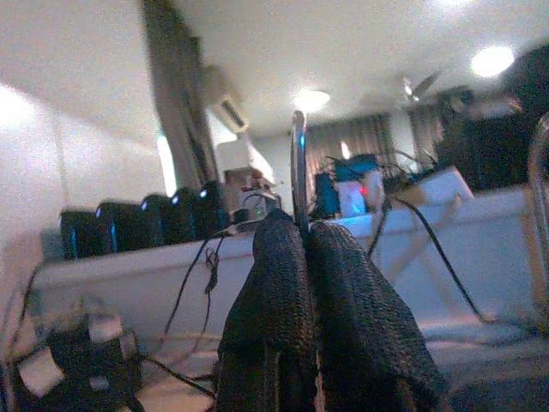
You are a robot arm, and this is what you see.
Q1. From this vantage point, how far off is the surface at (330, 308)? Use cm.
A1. 6.7 cm.

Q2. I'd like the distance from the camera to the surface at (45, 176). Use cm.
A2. 78.9 cm.

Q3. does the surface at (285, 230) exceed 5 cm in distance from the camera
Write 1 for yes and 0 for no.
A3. 1

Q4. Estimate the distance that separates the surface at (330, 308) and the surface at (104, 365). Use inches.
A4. 24.4 in.

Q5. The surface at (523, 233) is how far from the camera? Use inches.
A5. 22.4 in.

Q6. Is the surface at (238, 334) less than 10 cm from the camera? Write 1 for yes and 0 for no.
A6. 1

